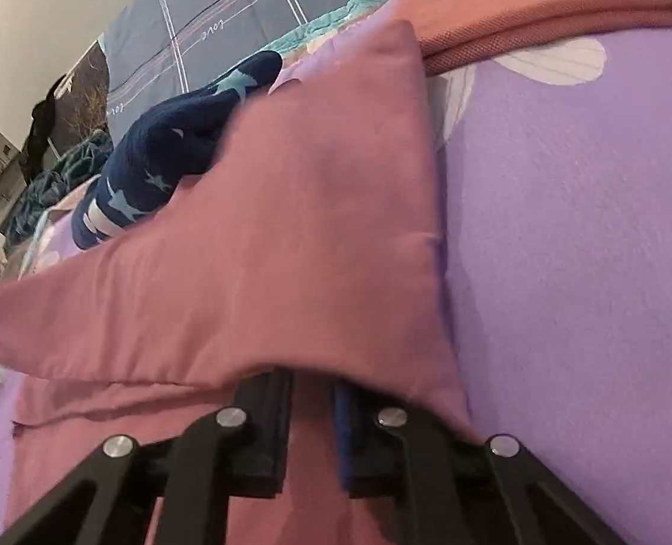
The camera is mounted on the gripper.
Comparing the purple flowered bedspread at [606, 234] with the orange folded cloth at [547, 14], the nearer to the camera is the purple flowered bedspread.
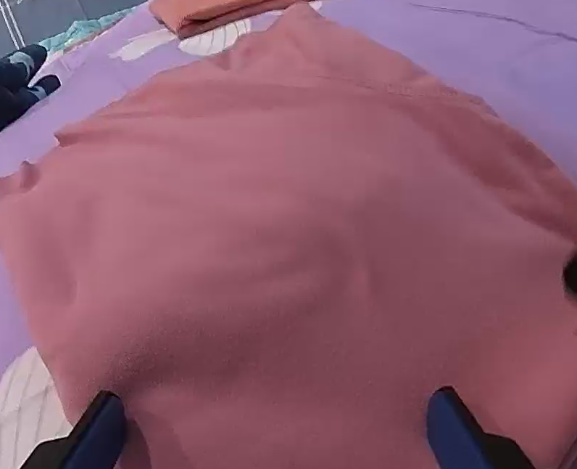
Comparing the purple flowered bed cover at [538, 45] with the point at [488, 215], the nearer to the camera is the point at [488, 215].
